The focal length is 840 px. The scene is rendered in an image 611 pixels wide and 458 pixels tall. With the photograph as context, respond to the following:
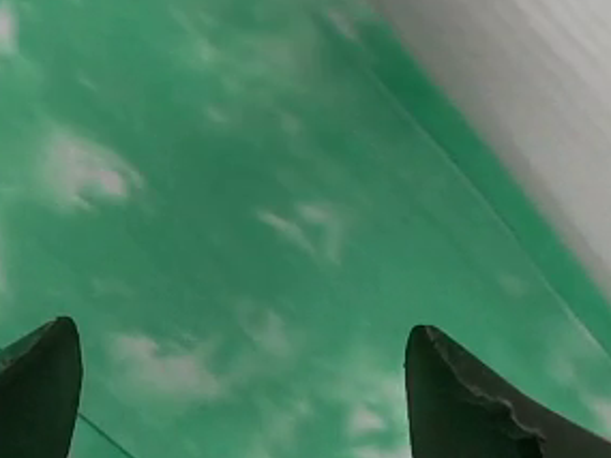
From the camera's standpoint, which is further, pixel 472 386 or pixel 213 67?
pixel 213 67

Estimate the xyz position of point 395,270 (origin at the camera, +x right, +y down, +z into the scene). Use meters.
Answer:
(0.024, 0.012, 0.231)

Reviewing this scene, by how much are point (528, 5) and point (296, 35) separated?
56mm

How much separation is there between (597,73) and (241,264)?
4.08 inches

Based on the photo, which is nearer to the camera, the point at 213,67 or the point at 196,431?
the point at 213,67

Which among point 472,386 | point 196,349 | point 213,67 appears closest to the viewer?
point 472,386

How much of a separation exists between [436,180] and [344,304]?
0.142 feet

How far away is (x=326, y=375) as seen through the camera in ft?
0.803

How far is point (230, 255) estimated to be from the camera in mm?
230

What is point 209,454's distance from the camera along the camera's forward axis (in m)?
0.260

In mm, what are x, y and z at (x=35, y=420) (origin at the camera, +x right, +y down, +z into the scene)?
(-40, 28, 121)

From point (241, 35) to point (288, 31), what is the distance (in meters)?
0.012

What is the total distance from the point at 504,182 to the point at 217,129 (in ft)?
0.249

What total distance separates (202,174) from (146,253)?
29mm

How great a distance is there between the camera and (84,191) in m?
0.228

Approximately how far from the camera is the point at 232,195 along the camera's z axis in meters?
0.223

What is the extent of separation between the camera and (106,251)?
23.2 centimetres

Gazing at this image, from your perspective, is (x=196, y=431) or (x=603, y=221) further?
(x=196, y=431)

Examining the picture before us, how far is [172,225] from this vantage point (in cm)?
22.8

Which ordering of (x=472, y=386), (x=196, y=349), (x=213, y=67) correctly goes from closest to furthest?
(x=472, y=386) → (x=213, y=67) → (x=196, y=349)

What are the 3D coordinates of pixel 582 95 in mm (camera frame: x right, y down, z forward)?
(68, -33, 211)

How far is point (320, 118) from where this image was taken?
0.216m

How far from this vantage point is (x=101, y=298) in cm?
23.8
